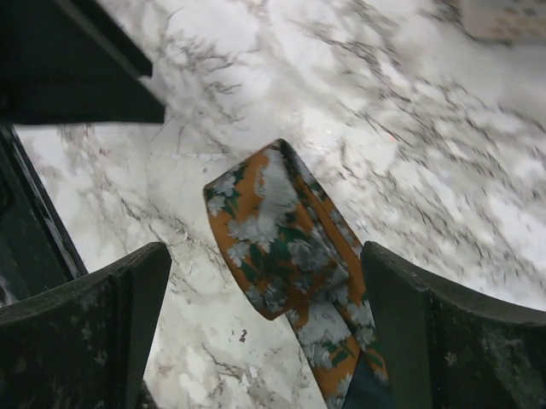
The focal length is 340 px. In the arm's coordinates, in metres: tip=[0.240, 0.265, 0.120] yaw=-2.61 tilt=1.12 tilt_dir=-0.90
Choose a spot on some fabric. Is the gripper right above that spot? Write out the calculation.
Fabric: at (288, 247)
Going straight down, the gripper lands at: (289, 258)
Gap right in the image ~ 0.001 m
Gap up in the image ~ 0.006 m
Image right, in the arm's axes = (cos(yaw), sin(yaw)) = (cos(-2.61), sin(-2.61)) = (-0.862, -0.507)
Image up, in the arm's axes = (-sin(yaw), cos(yaw)) = (0.507, -0.862)
Move = gap right * image right + gap up * image up = 0.001 * (-0.862, -0.507) + 0.006 * (0.507, -0.862) = (0.002, -0.006) m
Target = tip + move = (0.240, 0.265) + (0.002, -0.006) = (0.242, 0.259) m
Length of the move = sqrt(0.002**2 + (-0.006)**2) = 0.006 m
Lined up (within 0.02 m)? 0.006 < 0.02, so yes
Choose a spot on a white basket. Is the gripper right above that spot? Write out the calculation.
White basket: at (488, 19)
Going straight down, the gripper lands at: (289, 258)
Gap right in the image ~ 0.128 m
Gap up in the image ~ 0.143 m
Image right, in the arm's axes = (cos(yaw), sin(yaw)) = (cos(-2.61), sin(-2.61)) = (-0.862, -0.507)
Image up, in the arm's axes = (-sin(yaw), cos(yaw)) = (0.507, -0.862)
Move = gap right * image right + gap up * image up = 0.128 * (-0.862, -0.507) + 0.143 * (0.507, -0.862) = (-0.038, -0.188) m
Target = tip + move = (0.240, 0.265) + (-0.038, -0.188) = (0.202, 0.077) m
Length of the move = sqrt((-0.038)**2 + (-0.188)**2) = 0.192 m
Lined up (within 0.02 m)? 0.192 >= 0.02, so no
